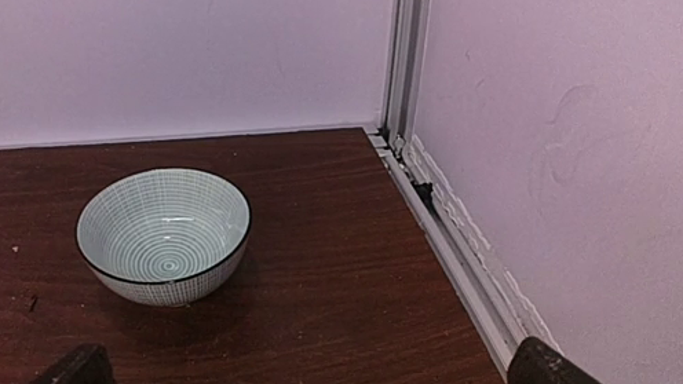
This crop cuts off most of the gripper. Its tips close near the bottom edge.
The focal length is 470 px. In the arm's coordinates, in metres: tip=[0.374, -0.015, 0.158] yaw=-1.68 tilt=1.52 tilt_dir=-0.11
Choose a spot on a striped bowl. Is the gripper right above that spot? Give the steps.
Striped bowl: at (161, 234)
Where the gripper would land: below the image
Gap right in the image ≈ -0.100 m
Gap up in the image ≈ 0.184 m
Image right, in the arm's axes = (cos(yaw), sin(yaw)) = (cos(-1.68), sin(-1.68)) = (-0.109, -0.994)
Image up, in the arm's axes = (-sin(yaw), cos(yaw)) = (0.994, -0.109)
Move = gap right × image right + gap up × image up = -0.100 × (-0.109, -0.994) + 0.184 × (0.994, -0.109) = (0.194, 0.079) m
Goal = tip + move = (0.374, -0.015) + (0.194, 0.079) = (0.568, 0.064) m
Distance to move = √(0.194² + 0.079²) = 0.209 m
Lined up (within 0.02 m)? 0.209 ≥ 0.02, so no
